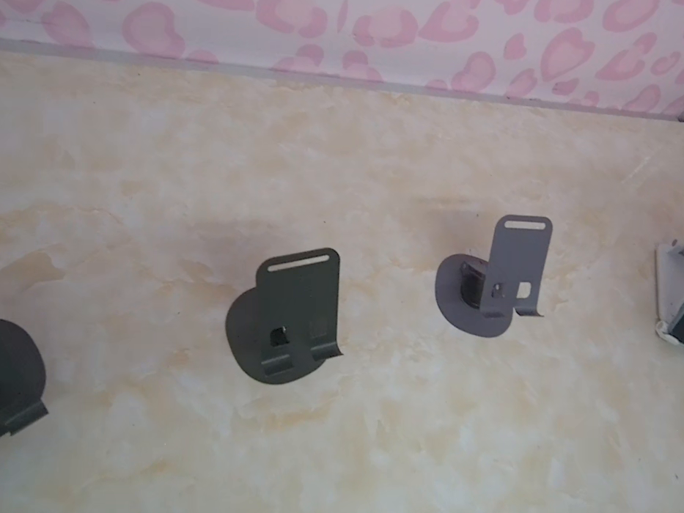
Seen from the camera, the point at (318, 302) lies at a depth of 14in.
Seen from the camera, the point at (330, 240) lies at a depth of 18in.
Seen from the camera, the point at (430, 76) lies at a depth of 25in.
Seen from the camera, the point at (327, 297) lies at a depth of 14in.
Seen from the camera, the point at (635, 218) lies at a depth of 23in.
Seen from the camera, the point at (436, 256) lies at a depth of 19in.
